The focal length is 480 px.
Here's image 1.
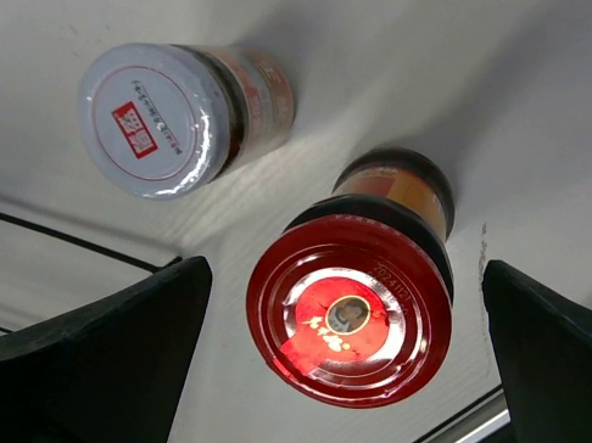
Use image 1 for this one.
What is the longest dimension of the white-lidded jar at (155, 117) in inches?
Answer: 4.1
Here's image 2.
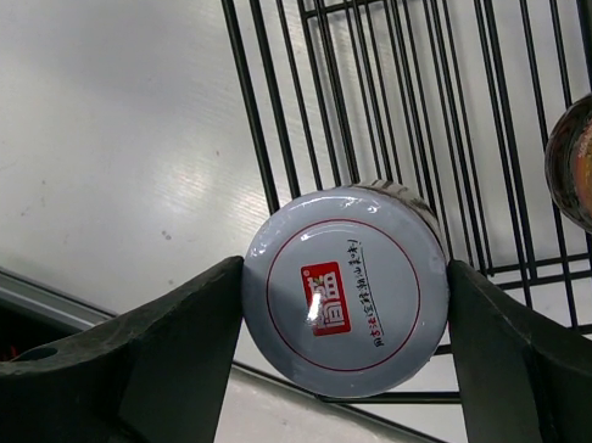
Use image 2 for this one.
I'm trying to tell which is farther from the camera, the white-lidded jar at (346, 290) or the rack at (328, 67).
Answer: rack
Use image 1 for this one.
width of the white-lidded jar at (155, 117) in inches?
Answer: 2.2
